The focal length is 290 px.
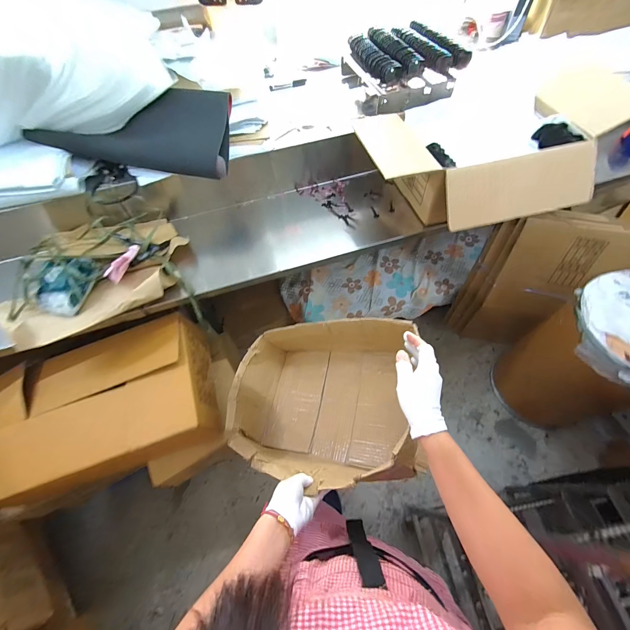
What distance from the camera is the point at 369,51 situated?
0.878 metres

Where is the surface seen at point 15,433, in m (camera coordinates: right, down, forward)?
(-0.739, 0.292, 0.710)

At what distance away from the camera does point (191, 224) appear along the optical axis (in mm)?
925

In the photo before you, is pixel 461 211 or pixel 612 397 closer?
pixel 461 211

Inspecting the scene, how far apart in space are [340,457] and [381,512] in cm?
69.0

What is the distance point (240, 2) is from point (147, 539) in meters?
1.860

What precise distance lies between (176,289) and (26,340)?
319mm

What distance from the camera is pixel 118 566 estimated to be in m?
1.068

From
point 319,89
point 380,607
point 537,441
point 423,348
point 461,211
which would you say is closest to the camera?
point 380,607

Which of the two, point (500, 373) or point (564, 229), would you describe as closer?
point (564, 229)

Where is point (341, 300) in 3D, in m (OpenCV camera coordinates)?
(0.123, -0.066, 1.344)

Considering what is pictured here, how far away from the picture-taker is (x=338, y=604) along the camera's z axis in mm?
238

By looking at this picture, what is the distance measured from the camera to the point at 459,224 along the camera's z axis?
71.9cm

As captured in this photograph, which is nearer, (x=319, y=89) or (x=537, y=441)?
(x=319, y=89)

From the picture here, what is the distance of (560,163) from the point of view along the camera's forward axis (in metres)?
0.710

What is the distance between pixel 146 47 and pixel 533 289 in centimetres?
149.9

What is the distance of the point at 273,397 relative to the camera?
77.7 cm

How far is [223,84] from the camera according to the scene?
80.5 cm

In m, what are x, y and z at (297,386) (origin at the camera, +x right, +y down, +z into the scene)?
(-0.047, 0.191, 0.772)

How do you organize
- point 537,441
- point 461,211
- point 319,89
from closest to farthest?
1. point 461,211
2. point 319,89
3. point 537,441

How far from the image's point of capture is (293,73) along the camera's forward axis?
1.033 metres

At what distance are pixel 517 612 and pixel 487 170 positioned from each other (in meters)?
0.805

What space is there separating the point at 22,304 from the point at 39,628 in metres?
0.752
